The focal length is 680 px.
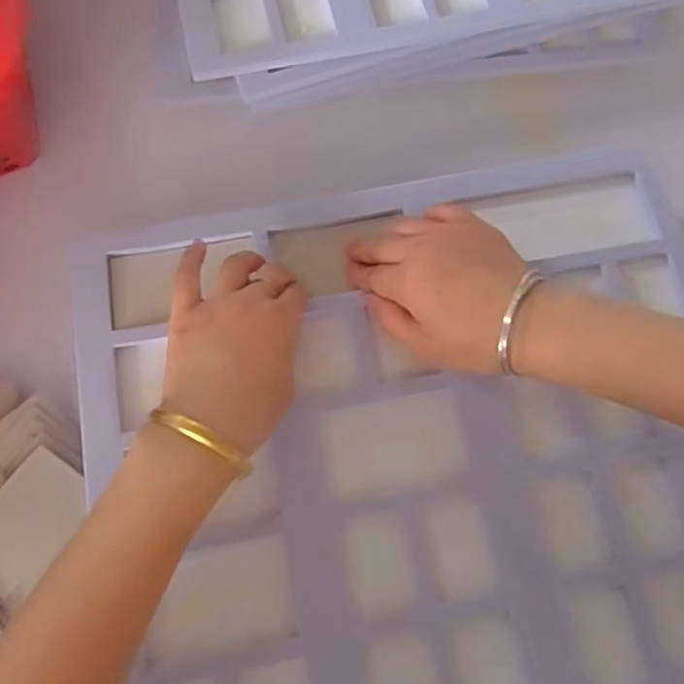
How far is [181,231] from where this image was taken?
46.8 centimetres

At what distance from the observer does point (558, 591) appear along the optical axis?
437mm

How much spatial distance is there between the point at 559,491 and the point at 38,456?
33.9 cm

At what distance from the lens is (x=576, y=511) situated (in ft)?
1.463

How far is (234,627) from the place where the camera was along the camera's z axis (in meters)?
0.414

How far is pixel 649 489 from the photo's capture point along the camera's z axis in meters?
0.456

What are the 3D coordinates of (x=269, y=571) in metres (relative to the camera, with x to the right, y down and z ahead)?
(-0.045, 0.133, 0.420)

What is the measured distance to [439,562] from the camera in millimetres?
433

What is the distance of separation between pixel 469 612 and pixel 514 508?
0.066 m

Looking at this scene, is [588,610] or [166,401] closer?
[166,401]

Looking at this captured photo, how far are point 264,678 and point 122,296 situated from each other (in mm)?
248

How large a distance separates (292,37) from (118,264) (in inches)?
8.56

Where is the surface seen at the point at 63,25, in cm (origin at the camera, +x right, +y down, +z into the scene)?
(-22.9, -26.0, 51.2)

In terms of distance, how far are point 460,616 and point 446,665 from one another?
0.088ft

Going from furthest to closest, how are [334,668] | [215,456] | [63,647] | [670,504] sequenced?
[670,504] → [334,668] → [215,456] → [63,647]

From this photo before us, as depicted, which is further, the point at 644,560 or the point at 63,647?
the point at 644,560

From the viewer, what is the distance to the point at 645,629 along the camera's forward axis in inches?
17.21

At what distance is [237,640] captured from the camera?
413 millimetres

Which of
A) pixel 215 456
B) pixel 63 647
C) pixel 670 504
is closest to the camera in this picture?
pixel 63 647

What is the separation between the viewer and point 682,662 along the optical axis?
0.435 m

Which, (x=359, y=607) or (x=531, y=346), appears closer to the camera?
(x=531, y=346)

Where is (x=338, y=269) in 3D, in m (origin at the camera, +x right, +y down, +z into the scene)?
(-0.004, -0.053, 0.474)

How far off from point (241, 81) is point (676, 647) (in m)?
0.467
